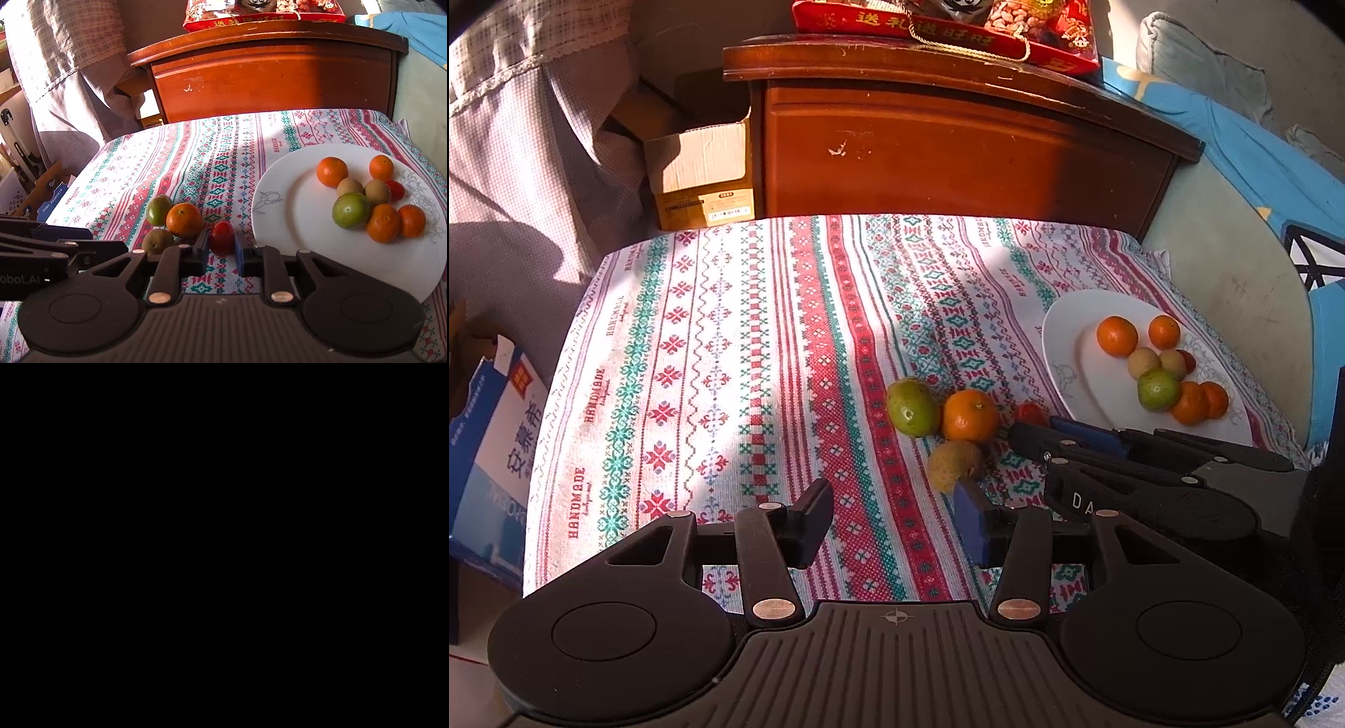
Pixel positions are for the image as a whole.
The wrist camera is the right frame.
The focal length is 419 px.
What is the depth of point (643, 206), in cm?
42.4
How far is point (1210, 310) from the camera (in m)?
0.367
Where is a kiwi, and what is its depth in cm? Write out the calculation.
Position in the image: (952, 465)
Opposite edges: (927, 466), (981, 468)
Size in pixels = sqrt((981 - 927)**2 + (468 - 466)**2) = 54 px
Actual size ~ 2.7 cm
Distance from the camera = focal length * actual size / size in pixels = 419 * 2.7 / 54 = 21.0 cm
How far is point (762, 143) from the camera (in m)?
0.302
